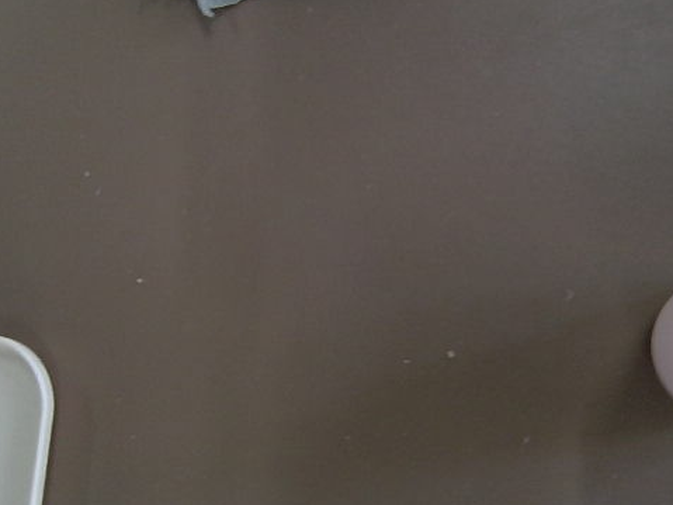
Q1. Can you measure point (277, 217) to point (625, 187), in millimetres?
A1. 151 millimetres

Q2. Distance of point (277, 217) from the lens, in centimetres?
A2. 30.2 centimetres

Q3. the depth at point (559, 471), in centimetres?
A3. 26.4 centimetres

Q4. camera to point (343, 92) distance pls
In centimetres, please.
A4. 30.2 centimetres

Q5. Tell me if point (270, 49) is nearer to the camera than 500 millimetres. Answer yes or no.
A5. yes

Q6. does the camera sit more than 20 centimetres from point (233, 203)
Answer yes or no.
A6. yes

